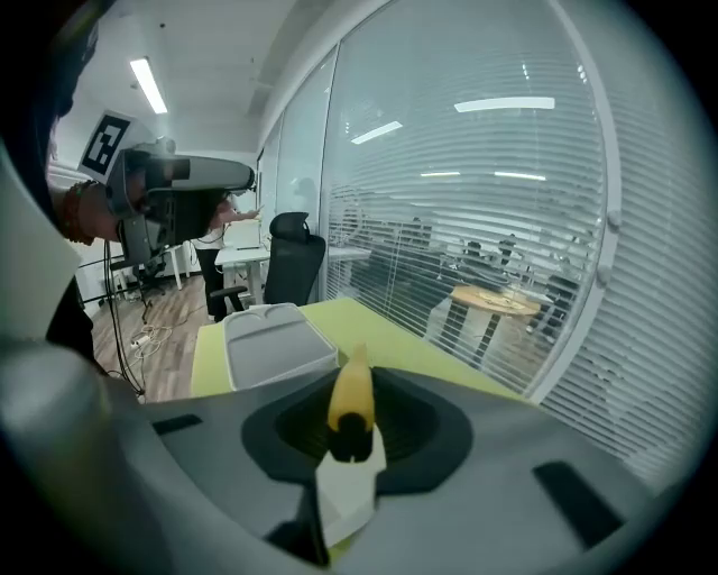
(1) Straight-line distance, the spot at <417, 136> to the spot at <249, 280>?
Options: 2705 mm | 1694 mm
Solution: 1694 mm
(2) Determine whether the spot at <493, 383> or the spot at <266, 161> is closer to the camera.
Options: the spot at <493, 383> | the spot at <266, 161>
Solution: the spot at <493, 383>
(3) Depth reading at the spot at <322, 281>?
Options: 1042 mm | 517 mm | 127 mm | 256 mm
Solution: 1042 mm
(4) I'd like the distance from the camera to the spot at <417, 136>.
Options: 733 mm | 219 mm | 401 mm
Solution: 401 mm
